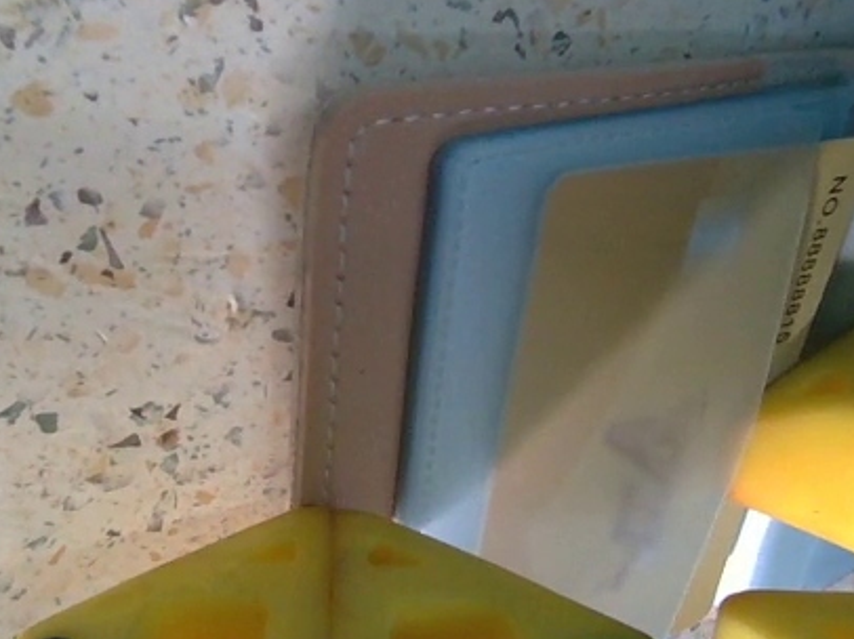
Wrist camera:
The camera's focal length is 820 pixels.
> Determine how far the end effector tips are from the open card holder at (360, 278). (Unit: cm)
About 3.4 cm.
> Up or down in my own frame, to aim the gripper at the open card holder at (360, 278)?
Up.
